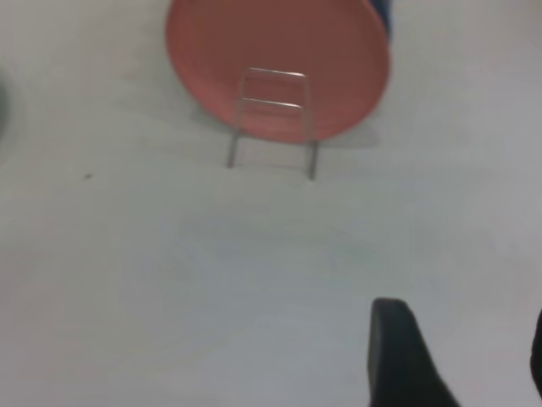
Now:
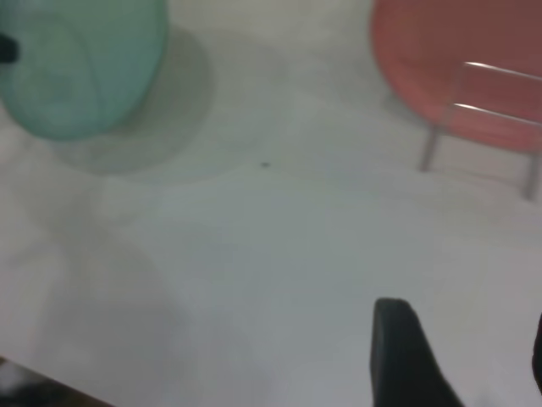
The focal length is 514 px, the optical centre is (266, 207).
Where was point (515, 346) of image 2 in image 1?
[314, 292]
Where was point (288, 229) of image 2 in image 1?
[115, 229]
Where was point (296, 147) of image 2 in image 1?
[116, 157]
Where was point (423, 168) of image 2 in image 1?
[229, 165]
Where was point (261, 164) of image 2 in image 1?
[83, 176]
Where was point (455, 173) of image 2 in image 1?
[254, 166]
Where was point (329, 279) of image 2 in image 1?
[157, 266]
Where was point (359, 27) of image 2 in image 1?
[163, 56]
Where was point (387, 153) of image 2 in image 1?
[198, 156]
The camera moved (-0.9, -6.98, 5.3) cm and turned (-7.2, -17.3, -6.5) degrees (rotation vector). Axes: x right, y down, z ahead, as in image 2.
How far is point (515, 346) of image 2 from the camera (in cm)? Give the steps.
In image 1: (314, 292)
Lens distortion: small
Without the rotation = (314, 292) rotated by (7.2, 17.3, 6.5) degrees = (471, 245)
Parallax in y = 245 - 346 = -101 px
Pixels from centre = 245 - 207 = 38 px
Depth = (focal length × move down - pixels from centre × move ahead) / parallax = (514 × (-6.98) - 38 × 5.3) / (-101) = (-3587.72 - 201.4) / (-101) = -3789.12 / (-101) = 37.5 cm
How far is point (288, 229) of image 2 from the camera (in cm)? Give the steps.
In image 1: (115, 229)
Lens distortion: small
Without the rotation = (115, 229) rotated by (7.2, 17.3, 6.5) degrees = (276, 156)
Parallax in y = 156 - 229 = -73 px
Pixels from centre = 156 - 207 = -51 px
Depth = (focal length × move down - pixels from centre × move ahead) / parallax = (514 × (-6.98) - (-51) × 5.3) / (-73) = (-3587.72 - (-270.3)) / (-73) = -3317.42 / (-73) = 45.4 cm
